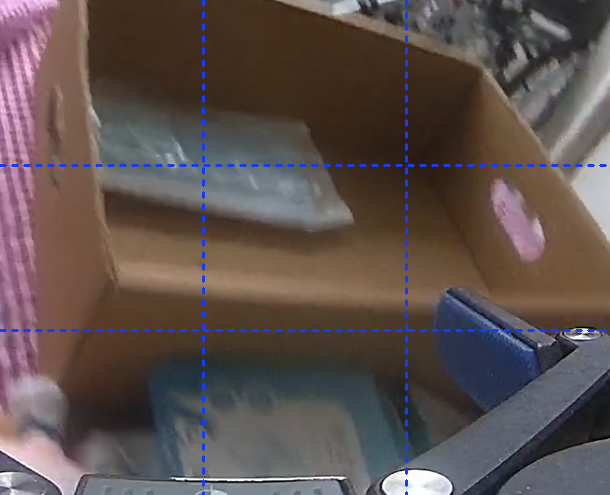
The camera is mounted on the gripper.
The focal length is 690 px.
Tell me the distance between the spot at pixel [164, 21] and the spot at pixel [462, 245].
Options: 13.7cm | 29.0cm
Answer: 29.0cm
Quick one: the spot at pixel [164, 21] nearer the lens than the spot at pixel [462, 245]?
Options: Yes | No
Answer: Yes
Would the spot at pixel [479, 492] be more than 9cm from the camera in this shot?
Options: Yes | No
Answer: No
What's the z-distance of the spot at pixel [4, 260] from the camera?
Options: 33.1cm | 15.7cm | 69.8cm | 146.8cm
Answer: 33.1cm
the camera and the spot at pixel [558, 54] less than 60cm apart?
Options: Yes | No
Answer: No
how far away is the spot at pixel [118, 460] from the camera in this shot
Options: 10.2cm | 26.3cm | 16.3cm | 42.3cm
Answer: 26.3cm
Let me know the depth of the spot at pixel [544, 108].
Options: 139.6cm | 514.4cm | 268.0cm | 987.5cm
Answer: 139.6cm
